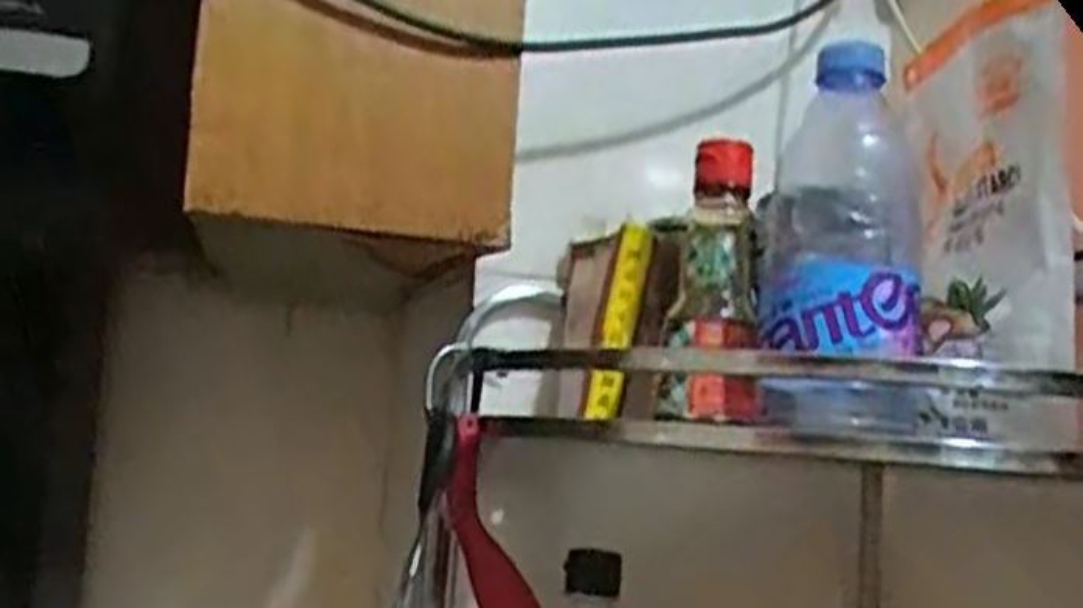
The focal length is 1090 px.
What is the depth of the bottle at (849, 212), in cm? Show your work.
Edge pixels: (844, 40), (844, 431)
True span ≈ 17.6 cm
Span in the image = 431 − 40 = 391 px
Distance = focal length × true span / span in the image = 1090 × 17.6 / 391 = 49.1 cm
